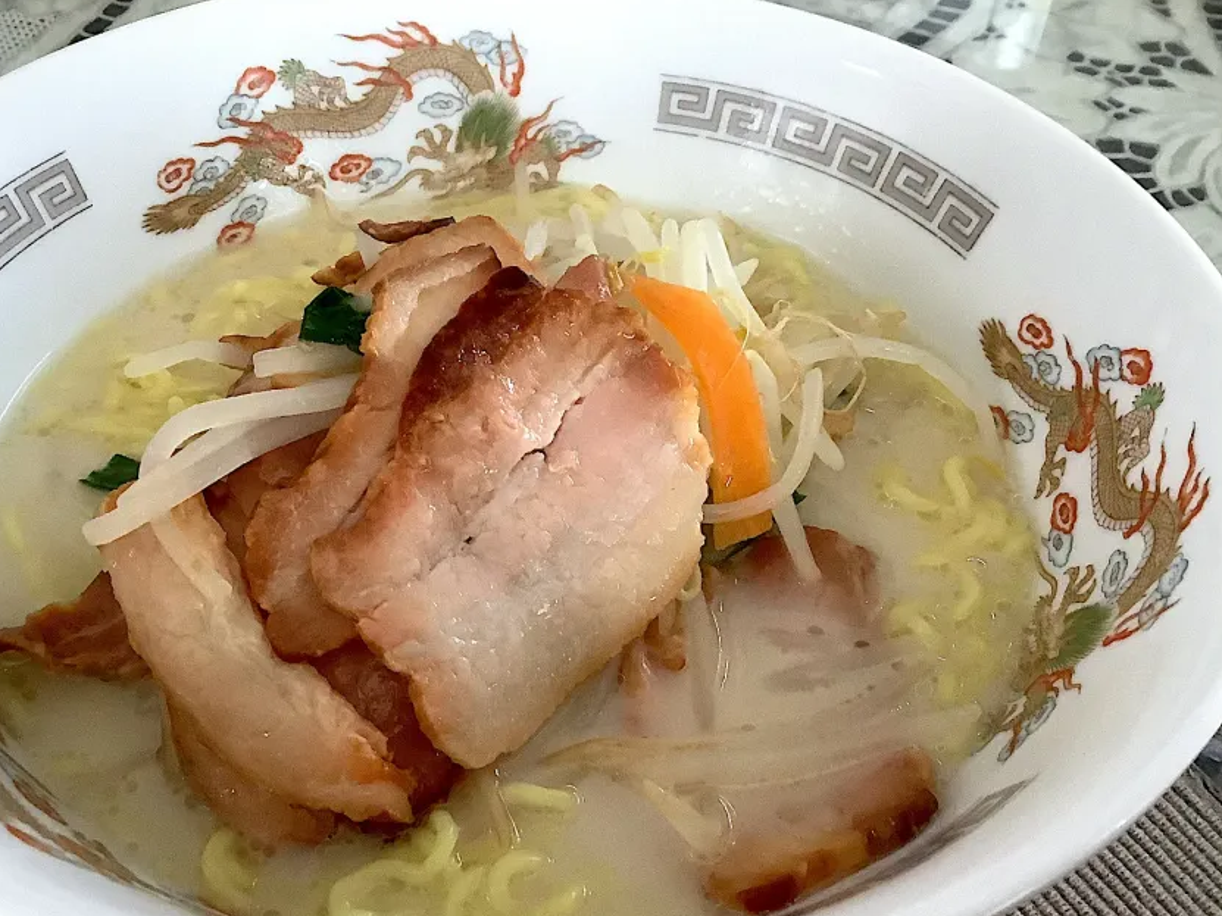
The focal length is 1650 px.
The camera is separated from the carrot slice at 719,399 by 10.5 inches.
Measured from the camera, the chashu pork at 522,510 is 9.4 inches away.
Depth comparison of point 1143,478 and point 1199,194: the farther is point 1199,194.
